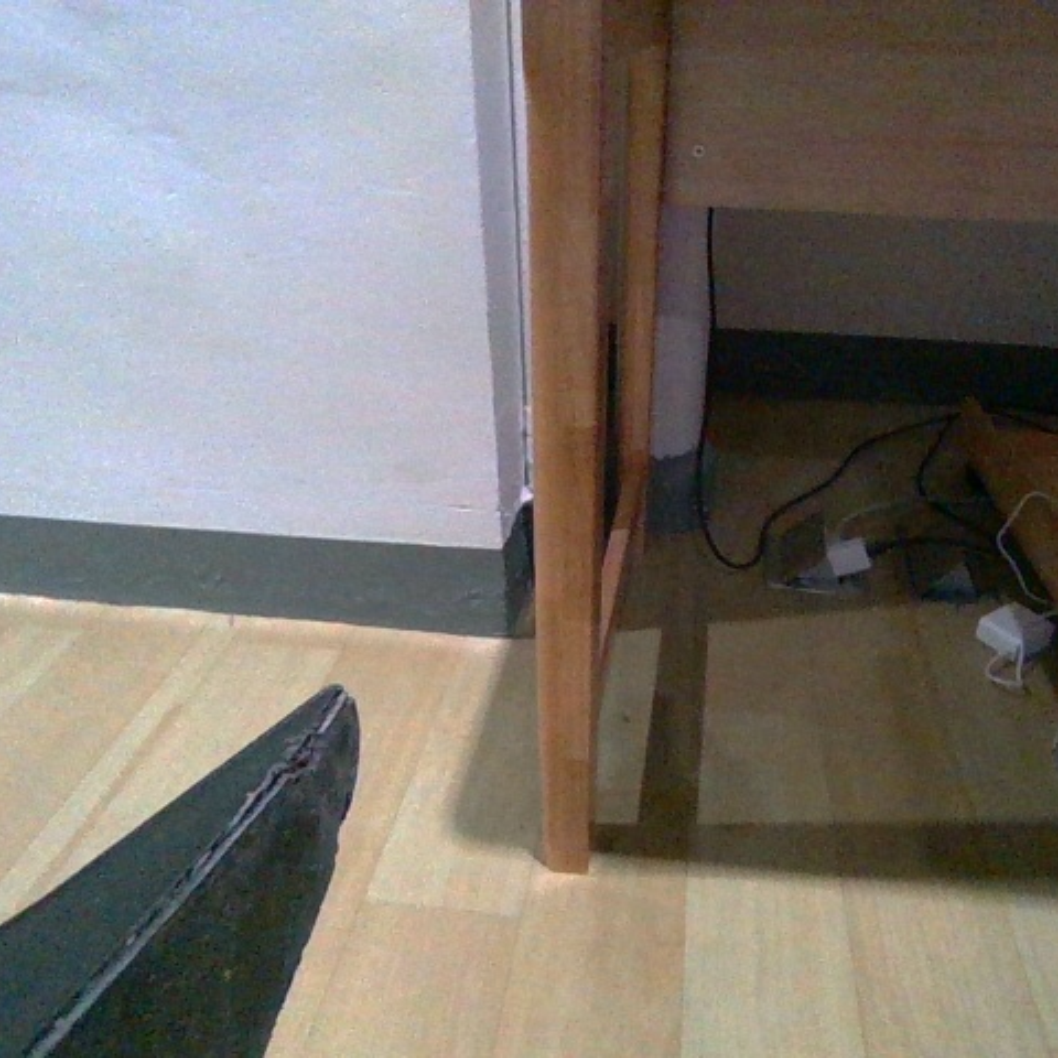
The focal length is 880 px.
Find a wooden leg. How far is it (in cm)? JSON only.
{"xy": [552, 78], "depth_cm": 40.2}
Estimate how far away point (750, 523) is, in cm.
113.0
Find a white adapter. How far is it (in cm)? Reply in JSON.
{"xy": [1012, 629], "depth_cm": 92.5}
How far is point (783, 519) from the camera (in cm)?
114.0
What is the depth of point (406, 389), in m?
0.85
